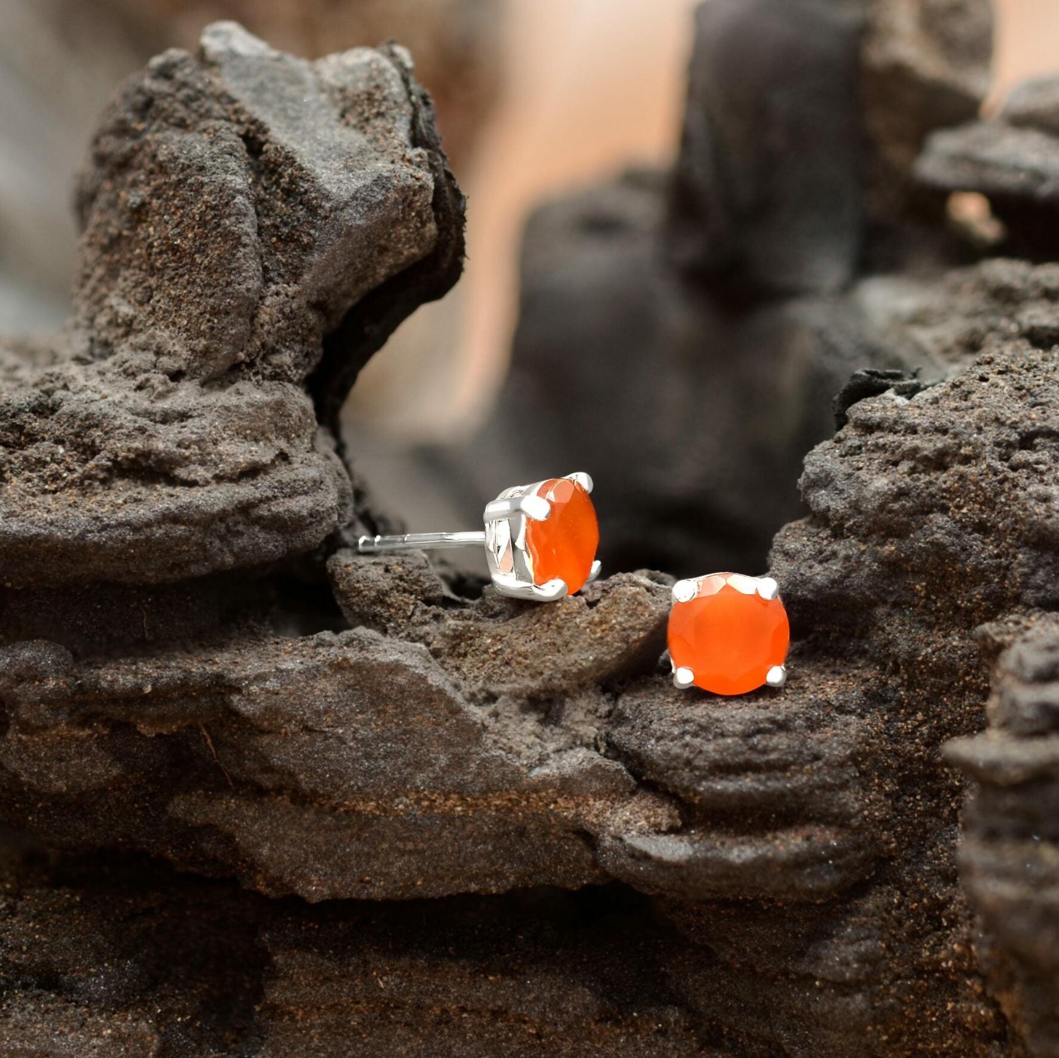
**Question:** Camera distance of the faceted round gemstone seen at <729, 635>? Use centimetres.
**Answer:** 8.0 centimetres

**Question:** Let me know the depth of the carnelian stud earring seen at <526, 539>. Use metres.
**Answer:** 0.084 metres

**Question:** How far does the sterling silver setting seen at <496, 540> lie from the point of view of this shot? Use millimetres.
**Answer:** 86 millimetres

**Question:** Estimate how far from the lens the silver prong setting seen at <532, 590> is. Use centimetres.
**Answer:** 8.4 centimetres

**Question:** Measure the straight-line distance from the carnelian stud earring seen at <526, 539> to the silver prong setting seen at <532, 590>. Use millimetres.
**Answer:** 3 millimetres

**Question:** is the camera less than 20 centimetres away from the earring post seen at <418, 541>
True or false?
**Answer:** True

